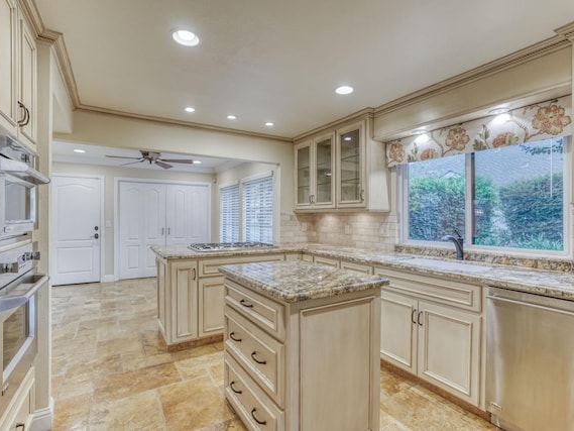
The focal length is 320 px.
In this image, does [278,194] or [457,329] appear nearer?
[457,329]

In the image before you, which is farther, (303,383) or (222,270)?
(222,270)

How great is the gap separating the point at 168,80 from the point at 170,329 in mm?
2238

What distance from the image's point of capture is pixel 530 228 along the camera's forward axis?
2325 mm

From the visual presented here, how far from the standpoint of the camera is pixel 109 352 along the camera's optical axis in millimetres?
3059

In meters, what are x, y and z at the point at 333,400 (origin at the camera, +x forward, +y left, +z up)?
(1.56, -0.23, -0.92)

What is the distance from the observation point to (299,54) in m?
2.13

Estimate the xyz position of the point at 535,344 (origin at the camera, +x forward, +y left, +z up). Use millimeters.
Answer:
(1696, -1380, -717)

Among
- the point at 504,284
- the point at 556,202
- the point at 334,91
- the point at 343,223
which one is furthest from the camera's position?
the point at 343,223

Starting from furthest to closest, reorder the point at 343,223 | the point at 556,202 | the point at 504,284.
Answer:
1. the point at 343,223
2. the point at 556,202
3. the point at 504,284

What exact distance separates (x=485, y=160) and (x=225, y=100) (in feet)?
7.81

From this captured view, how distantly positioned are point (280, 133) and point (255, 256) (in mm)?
1673

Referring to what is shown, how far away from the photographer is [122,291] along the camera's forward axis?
18.0 feet

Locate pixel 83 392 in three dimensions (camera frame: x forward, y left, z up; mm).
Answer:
(2383, 1492, -1297)

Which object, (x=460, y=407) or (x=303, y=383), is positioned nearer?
(x=303, y=383)

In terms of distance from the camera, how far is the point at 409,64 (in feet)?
7.29

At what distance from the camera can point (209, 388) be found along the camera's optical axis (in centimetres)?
243

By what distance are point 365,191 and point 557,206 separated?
1562 millimetres

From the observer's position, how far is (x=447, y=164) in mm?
2939

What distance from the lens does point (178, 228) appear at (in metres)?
6.92

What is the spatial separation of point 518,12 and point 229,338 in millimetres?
2514

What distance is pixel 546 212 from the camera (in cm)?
224

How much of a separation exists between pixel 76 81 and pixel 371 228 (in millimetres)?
3119
